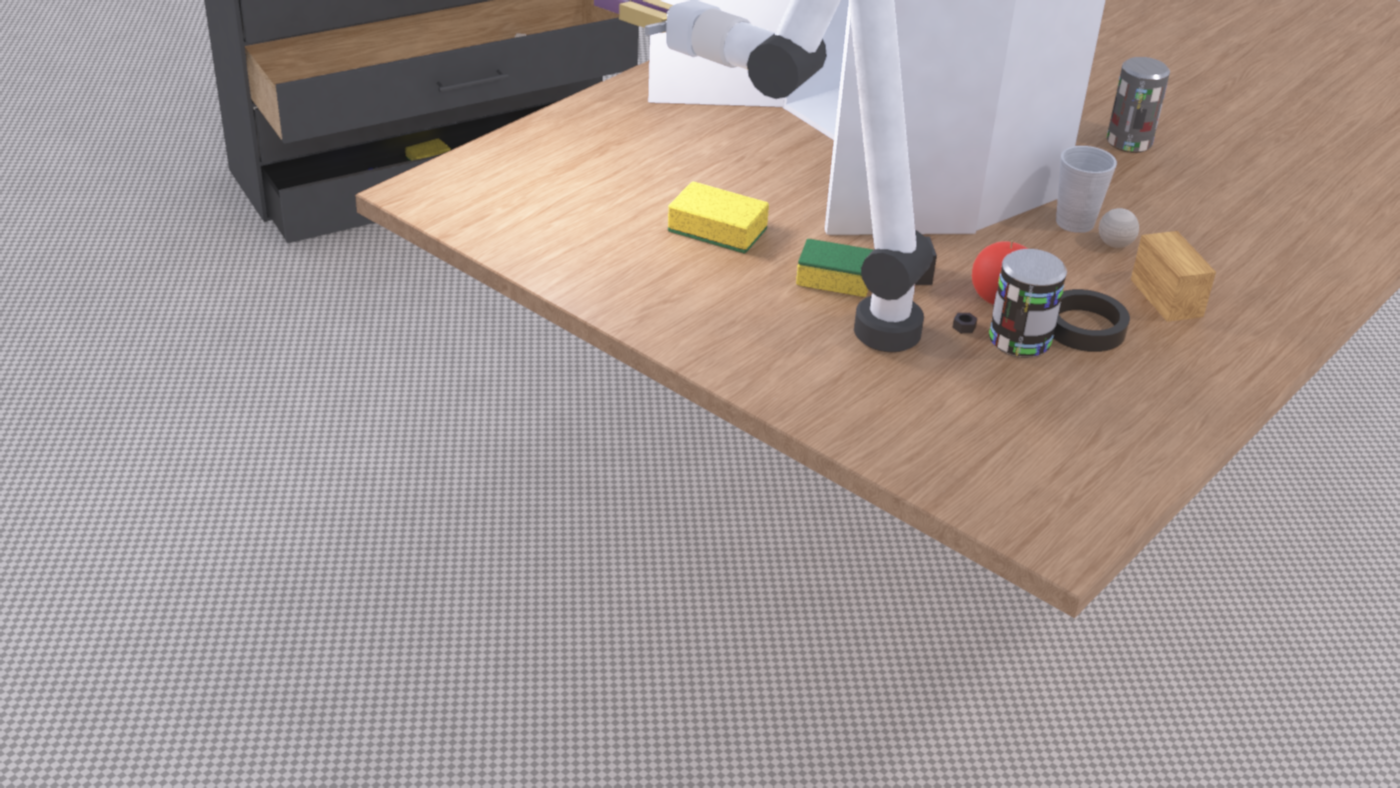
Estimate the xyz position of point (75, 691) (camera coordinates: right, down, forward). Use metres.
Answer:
(-1.022, 0.487, 2.677)

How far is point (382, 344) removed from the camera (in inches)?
136.98

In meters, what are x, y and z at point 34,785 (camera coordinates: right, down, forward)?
(-1.027, 0.604, 2.523)

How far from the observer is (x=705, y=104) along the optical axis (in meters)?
2.402

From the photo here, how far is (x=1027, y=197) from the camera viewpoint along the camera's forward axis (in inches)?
86.02

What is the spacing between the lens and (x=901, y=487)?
5.677 ft

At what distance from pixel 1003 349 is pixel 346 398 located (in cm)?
176.6

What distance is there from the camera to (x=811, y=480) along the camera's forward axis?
3188mm

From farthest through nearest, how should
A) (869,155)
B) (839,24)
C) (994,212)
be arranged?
1. (839,24)
2. (994,212)
3. (869,155)

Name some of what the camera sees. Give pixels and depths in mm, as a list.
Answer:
- nut [964, 322]: 1958 mm
- sponge [718, 217]: 2073 mm

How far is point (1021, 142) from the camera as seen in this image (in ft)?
6.931

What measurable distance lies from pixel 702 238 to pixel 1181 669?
4.259 feet

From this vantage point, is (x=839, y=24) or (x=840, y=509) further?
(x=840, y=509)

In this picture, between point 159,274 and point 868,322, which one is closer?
point 868,322

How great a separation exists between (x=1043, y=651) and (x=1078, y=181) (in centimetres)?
104.1

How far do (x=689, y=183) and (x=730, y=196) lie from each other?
11.8 cm

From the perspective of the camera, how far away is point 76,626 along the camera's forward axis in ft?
9.159

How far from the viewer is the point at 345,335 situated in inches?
137.76
